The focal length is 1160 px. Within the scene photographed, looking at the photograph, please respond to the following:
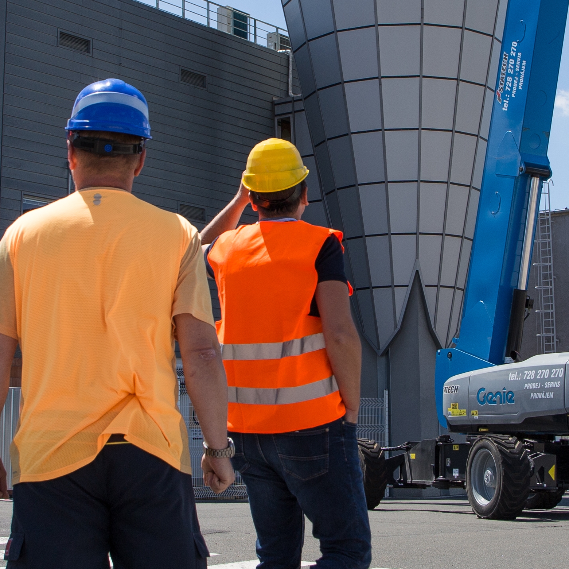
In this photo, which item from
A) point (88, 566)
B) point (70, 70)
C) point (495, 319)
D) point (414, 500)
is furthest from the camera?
point (70, 70)

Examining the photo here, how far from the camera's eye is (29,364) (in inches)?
115

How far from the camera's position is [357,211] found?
26567mm

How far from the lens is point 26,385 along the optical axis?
2911 millimetres

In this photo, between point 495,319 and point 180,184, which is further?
point 180,184

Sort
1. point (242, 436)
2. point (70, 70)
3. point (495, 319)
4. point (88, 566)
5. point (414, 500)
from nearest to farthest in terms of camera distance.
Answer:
point (88, 566)
point (242, 436)
point (495, 319)
point (414, 500)
point (70, 70)

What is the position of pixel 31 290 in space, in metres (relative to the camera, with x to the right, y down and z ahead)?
(-0.65, 0.02, 2.96)

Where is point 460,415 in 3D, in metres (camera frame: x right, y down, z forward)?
(2.37, 1.76, 15.98)

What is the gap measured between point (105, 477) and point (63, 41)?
23.1 meters

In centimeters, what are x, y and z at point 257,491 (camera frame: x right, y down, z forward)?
(-10, 74, 423)

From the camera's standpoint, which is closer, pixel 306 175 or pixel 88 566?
pixel 88 566

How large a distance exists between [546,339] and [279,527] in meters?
30.3

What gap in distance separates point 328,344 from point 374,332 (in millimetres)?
22448

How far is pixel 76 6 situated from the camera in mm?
25102

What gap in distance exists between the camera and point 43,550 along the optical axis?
110 inches

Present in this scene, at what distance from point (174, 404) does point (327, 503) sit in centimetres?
119

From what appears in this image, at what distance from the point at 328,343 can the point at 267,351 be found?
0.22 m

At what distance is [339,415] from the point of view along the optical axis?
13.4ft

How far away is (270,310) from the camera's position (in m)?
4.22

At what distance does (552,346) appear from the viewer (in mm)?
33521

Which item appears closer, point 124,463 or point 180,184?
point 124,463

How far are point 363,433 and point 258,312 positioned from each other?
23.3 meters

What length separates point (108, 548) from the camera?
2902 mm
